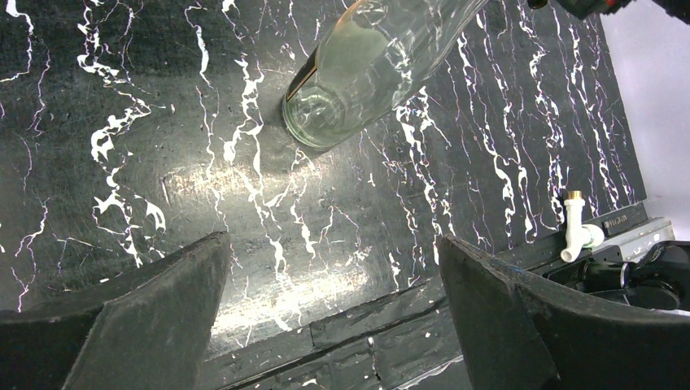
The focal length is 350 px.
Is the spot at x=666, y=54 out past 1 m from the camera?
=> no
camera distance: the spot at x=664, y=162 less than the spot at x=37, y=74?
=> no
Next: depth of the spot at x=451, y=364 minus depth of the spot at x=233, y=133. Answer in m.
=> 0.070 m
How far does the spot at x=259, y=365 lie from the point of view of this shot (m)?
=> 0.336 m
What's the depth of the spot at x=267, y=325 in this frame (m)?
=> 0.337 m
